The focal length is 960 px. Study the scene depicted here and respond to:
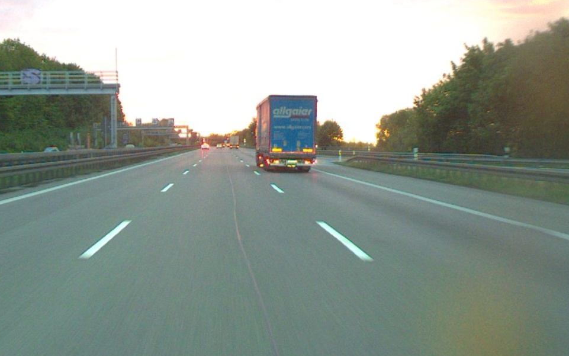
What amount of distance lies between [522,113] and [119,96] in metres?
31.6

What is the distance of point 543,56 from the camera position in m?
69.2

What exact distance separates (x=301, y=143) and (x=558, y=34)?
109 feet

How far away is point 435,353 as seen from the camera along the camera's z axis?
7.10 metres

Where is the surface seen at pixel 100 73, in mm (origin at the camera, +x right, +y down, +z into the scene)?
(-14875, -8031, 76543)

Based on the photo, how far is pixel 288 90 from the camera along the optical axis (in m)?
50.8

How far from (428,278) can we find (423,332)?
336 centimetres

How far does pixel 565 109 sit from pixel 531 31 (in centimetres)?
705

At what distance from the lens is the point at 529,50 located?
238ft

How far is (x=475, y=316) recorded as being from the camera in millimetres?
8731

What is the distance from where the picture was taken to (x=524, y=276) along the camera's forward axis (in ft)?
37.6

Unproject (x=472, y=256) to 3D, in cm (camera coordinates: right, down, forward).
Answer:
(262, 104, 1354)

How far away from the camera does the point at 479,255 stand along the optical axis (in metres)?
13.6

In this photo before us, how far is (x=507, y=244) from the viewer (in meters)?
15.0

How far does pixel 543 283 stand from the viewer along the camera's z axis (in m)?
10.8

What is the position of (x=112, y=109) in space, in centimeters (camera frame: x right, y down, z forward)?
(-1377, -527, 7602)

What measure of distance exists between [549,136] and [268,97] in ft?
95.5
